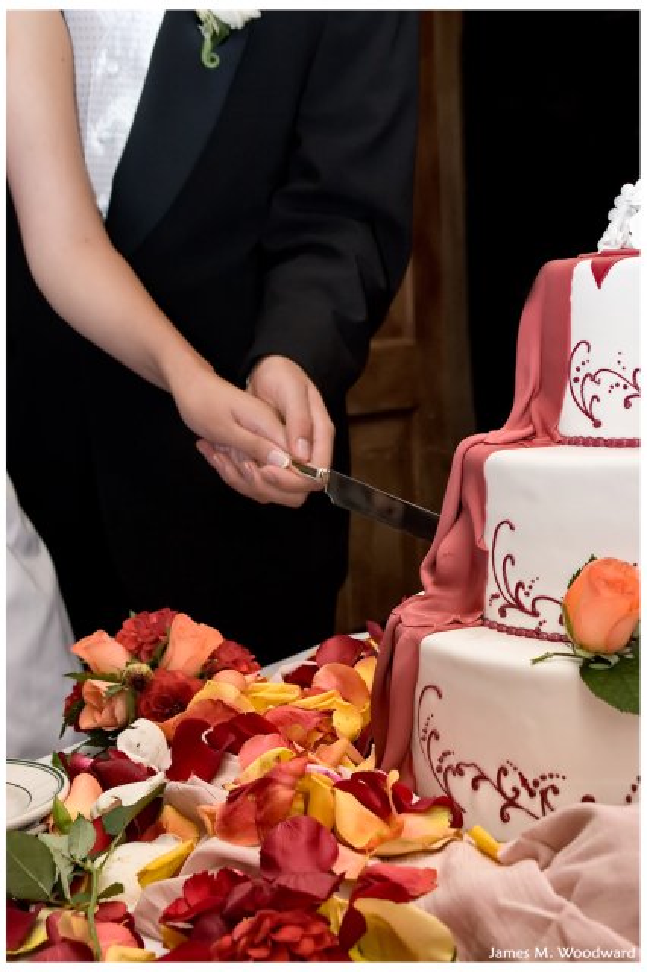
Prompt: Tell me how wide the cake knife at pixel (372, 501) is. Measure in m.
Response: 0.03 metres.

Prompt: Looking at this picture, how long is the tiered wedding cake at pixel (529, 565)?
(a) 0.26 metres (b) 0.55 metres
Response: b

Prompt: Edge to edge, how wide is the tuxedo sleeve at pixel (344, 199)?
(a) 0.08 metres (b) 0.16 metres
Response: b

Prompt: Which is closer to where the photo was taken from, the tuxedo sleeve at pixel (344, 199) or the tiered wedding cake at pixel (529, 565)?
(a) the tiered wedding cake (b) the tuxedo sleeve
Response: a

